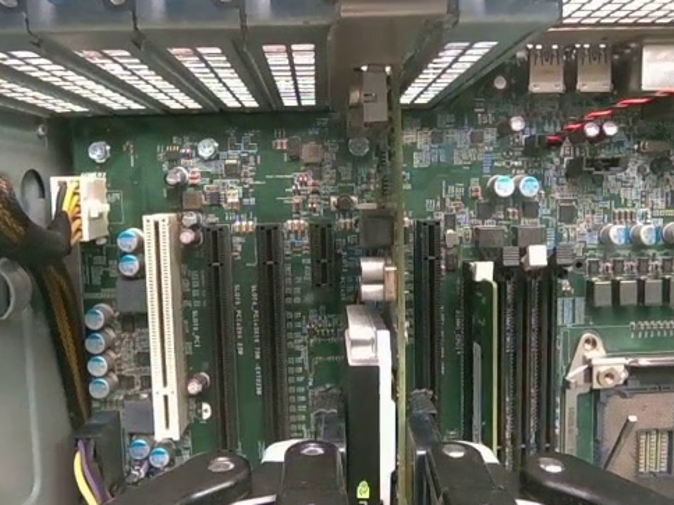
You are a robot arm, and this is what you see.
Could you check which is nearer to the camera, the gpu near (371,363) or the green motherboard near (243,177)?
The gpu

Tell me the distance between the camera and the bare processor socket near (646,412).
~22.5 centimetres

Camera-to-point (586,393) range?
~22.5 centimetres

